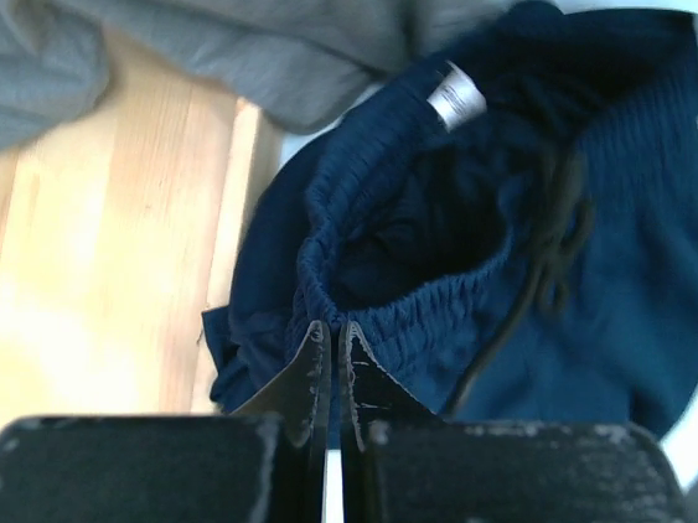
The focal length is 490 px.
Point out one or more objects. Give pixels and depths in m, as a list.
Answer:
- shorts (536, 223): 0.269 m

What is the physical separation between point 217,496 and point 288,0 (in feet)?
0.923

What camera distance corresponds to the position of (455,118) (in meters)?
0.278

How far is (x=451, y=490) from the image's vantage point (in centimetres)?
3.2

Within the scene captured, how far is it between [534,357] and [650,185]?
0.362ft

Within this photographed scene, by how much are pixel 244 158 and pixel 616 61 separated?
0.738 feet

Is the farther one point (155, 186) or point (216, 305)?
point (155, 186)

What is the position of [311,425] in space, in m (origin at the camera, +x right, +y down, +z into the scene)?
(-0.006, 0.025, 0.074)

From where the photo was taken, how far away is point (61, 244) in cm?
37.7

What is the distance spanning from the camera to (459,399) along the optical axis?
26.2 cm

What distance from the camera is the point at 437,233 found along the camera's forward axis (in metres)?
0.300

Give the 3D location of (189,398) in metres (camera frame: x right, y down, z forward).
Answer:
(-0.118, 0.101, 0.350)

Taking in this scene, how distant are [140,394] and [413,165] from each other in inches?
10.17

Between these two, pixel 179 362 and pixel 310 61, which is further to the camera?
pixel 179 362

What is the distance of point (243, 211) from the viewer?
1.003ft

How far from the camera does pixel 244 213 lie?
30.8cm

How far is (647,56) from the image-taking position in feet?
0.891

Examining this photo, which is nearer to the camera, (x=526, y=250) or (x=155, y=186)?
(x=526, y=250)
